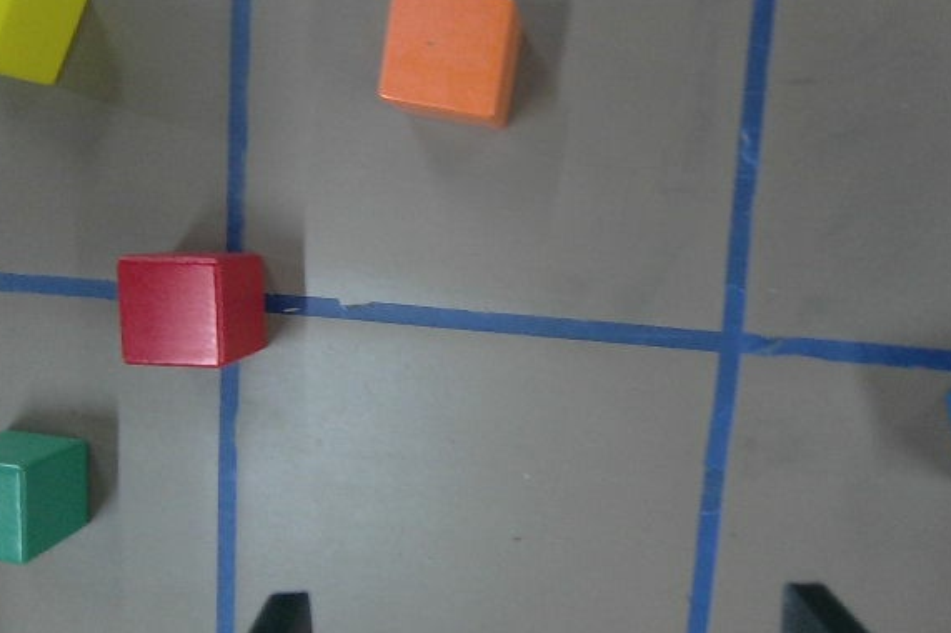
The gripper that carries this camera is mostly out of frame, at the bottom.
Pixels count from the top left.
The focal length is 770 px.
Per the end effector's camera, does it need to go up or down to point at the red block @ (190,309)? Answer in a sentence.
=> To face the red block @ (190,309) head-on, the arm should shift in its camera frame up.
How far away along the pointing direction is the red block @ (190,309) from the gripper fingertips? Round it. Answer in a sentence.
=> The red block @ (190,309) lies ahead of the gripper tips, along the gripper axis, by 0.17 metres.
what's the side-to-side gap from the fingers to the red block @ (190,309)
Round it. Answer in a sentence.
=> The arm's lateral step to align the jaws with the red block @ (190,309) is 0.14 metres left.
